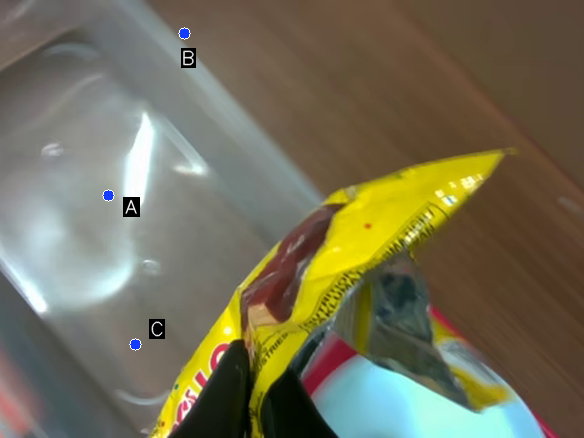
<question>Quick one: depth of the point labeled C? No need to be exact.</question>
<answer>approximately 27 cm</answer>
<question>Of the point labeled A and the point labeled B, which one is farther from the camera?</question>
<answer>the point labeled B</answer>
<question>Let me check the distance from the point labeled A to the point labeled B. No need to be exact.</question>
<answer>approximately 16 cm</answer>
